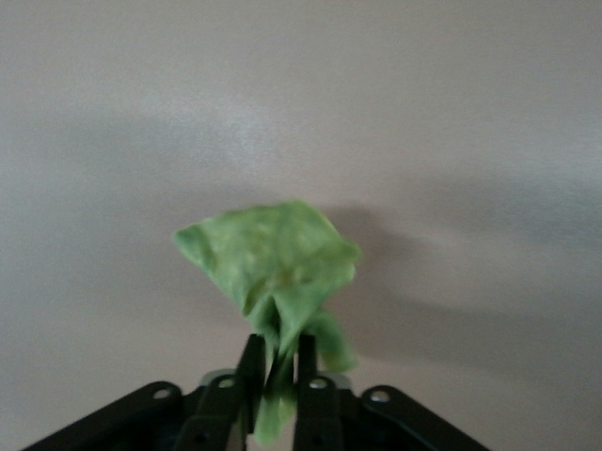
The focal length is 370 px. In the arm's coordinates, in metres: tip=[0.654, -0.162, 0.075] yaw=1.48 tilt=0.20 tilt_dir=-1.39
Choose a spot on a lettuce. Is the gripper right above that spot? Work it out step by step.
Lettuce: at (268, 258)
Going straight down, the gripper lands at: (281, 367)
Offset right in the image ≈ -0.007 m
Offset up in the image ≈ 0.048 m
Image right, in the arm's axes = (cos(yaw), sin(yaw)) = (cos(1.48), sin(1.48)) = (0.091, 0.996)
Image up, in the arm's axes = (-sin(yaw), cos(yaw)) = (-0.996, 0.091)
Move = offset right * image right + offset up * image up = -0.007 * (0.091, 0.996) + 0.048 * (-0.996, 0.091) = (-0.048, -0.003) m
New position = tip + move = (0.654, -0.162) + (-0.048, -0.003) = (0.606, -0.165) m
Distance to move = sqrt((-0.048)^2 + (-0.003)^2) = 0.048 m
Lined up (within 0.02 m)? 0.048 >= 0.02, so no
